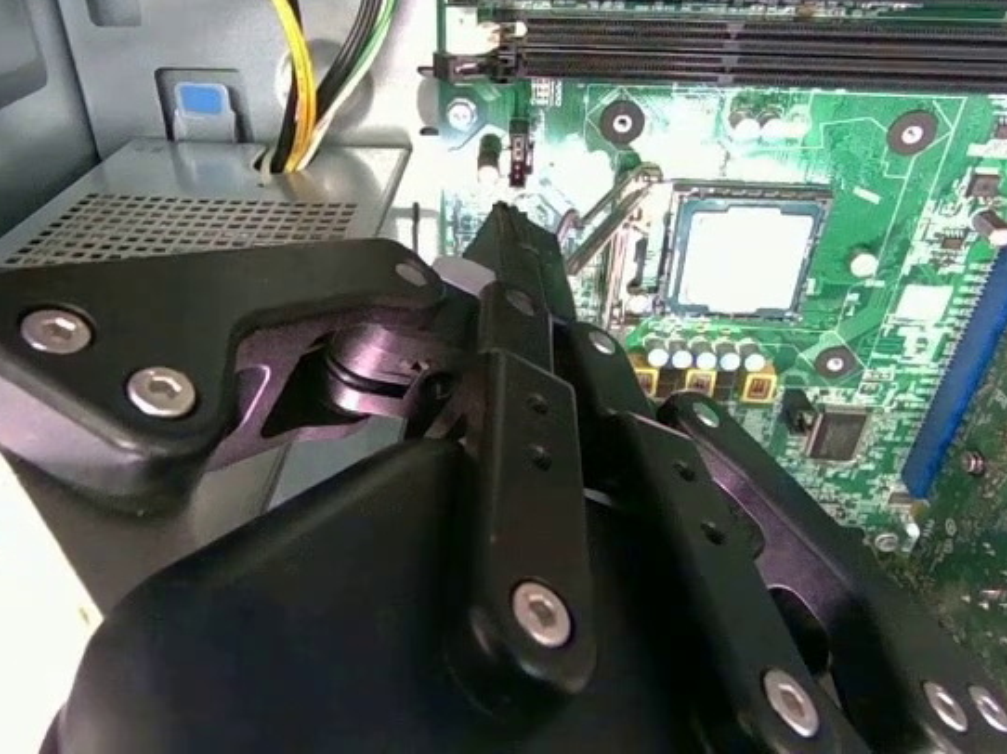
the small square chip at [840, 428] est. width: 1.7 centimeters.
